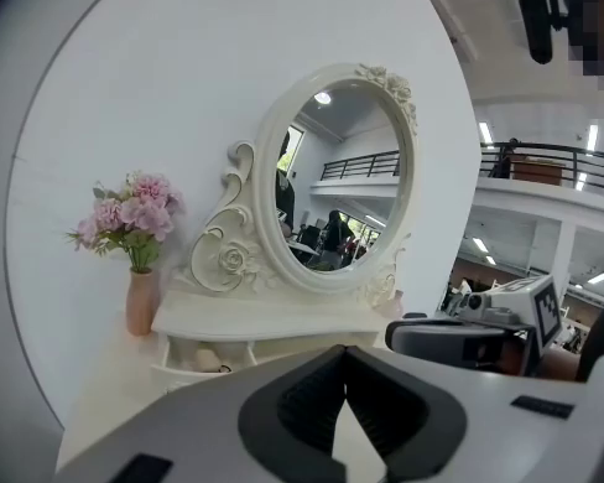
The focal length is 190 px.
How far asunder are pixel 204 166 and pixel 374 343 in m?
0.662

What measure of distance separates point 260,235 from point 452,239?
3.589 feet

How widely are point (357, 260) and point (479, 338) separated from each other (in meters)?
0.508

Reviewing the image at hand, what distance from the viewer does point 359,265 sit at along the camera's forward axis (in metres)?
0.588

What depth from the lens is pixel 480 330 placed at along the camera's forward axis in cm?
10.4

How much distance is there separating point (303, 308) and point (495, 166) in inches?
163.29

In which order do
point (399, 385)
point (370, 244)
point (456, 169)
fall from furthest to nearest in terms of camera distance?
1. point (456, 169)
2. point (370, 244)
3. point (399, 385)

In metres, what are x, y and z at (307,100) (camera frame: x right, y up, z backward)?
(0.001, 0.319, -0.378)

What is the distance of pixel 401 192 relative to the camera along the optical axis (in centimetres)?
60.7

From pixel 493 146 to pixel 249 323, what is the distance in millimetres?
4650

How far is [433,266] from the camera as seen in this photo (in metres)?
0.837

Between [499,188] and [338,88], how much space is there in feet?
10.847

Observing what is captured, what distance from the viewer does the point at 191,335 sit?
0.860 ft

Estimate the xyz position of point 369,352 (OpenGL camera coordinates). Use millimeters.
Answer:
(36, -62, -89)

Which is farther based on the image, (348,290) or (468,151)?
(468,151)

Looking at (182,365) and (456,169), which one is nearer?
(182,365)

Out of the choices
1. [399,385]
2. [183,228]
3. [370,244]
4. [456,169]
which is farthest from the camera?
[456,169]

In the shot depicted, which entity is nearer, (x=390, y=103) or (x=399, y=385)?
(x=399, y=385)

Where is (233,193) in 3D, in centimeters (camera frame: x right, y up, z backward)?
(-14.0, 9.6, -37.6)

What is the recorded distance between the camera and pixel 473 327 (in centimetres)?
11.5

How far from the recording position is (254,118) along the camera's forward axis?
38.7 centimetres

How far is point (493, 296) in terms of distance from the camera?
5.25 inches

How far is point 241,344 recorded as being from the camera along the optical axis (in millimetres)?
320
